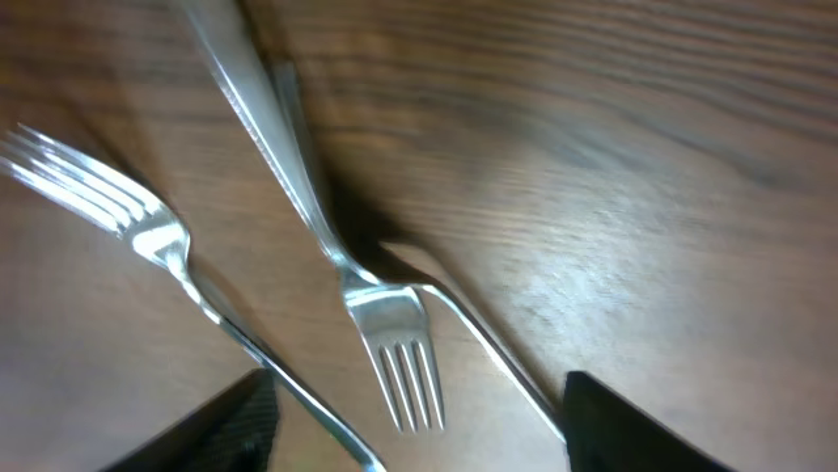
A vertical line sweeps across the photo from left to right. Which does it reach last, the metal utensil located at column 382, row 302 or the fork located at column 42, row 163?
the metal utensil
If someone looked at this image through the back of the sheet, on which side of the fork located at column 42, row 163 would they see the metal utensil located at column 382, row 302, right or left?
left
